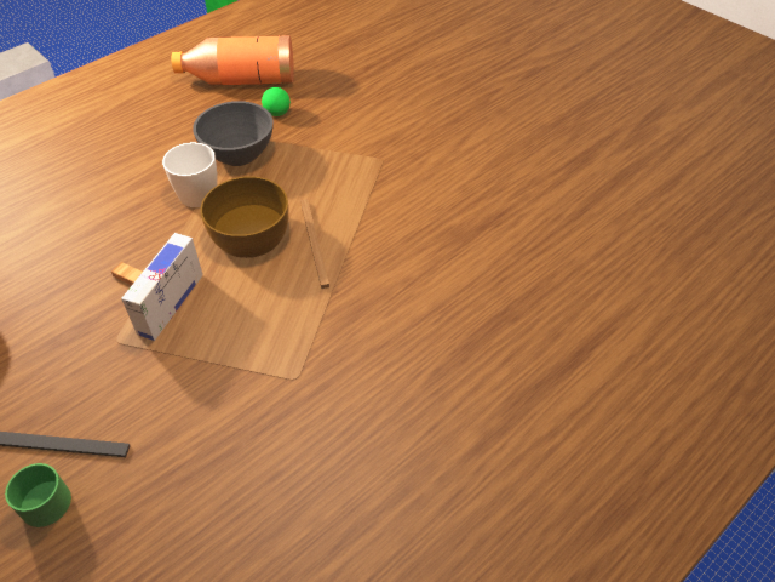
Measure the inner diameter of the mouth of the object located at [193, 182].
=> 5.9 cm
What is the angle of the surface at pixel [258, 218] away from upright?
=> 90 degrees
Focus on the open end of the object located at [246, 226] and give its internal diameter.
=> 9.7 cm
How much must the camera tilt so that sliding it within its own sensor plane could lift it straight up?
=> 49 degrees
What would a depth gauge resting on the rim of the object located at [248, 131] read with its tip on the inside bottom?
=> 4.0 cm
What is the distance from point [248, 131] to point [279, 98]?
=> 6.5 cm
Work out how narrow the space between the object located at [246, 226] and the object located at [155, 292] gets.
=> 3.1 cm
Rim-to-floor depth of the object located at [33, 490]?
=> 3.2 cm
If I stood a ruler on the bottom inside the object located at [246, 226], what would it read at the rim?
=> 3.9 cm
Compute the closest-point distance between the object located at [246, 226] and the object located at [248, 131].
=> 5.2 cm
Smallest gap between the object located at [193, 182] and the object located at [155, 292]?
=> 9.9 cm
